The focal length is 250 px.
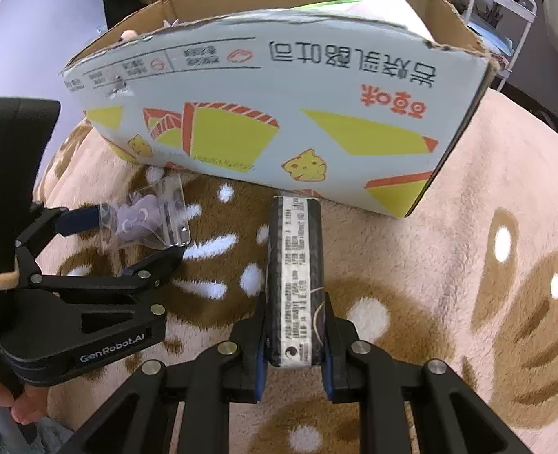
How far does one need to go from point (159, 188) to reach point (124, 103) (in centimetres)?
7.8

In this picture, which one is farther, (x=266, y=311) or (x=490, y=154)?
(x=490, y=154)

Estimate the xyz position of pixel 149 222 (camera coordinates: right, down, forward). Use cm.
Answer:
(-9.0, -0.4, 15.8)

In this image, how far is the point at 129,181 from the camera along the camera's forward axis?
0.623 ft

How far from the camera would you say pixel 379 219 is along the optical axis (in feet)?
0.496

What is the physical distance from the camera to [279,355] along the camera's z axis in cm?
8.5

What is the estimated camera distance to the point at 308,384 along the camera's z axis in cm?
12.3

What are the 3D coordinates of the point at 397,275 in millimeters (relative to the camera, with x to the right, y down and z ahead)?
(71, 29, 138)

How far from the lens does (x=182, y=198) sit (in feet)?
0.581

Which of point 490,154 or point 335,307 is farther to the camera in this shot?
point 490,154

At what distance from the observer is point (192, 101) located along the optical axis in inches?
4.16

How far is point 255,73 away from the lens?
0.271 ft

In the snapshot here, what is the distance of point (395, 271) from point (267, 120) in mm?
111

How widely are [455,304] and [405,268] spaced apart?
0.041 meters

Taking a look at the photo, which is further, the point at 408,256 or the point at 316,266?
the point at 408,256

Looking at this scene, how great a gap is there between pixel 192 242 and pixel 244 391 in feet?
0.388

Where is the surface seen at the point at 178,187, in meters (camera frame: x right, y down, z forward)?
(-0.077, -0.030, 0.180)

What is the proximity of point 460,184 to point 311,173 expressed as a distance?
0.120 m

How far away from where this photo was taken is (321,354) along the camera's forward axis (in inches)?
3.37

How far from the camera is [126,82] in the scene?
3.93 inches

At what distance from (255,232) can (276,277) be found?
67mm

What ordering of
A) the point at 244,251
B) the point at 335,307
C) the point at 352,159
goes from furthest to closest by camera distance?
the point at 244,251
the point at 335,307
the point at 352,159

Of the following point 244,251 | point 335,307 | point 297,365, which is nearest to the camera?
point 297,365
